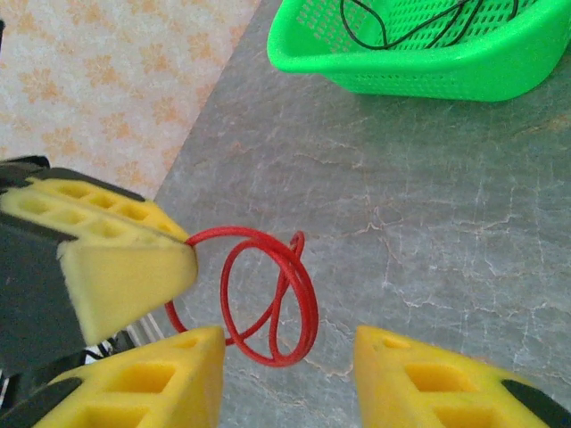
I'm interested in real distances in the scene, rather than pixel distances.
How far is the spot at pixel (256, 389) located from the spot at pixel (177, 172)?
It's about 15.7 inches.
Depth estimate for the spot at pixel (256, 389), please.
Around 12.6 inches.
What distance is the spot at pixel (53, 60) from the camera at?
Somewhere near 21.6 inches.
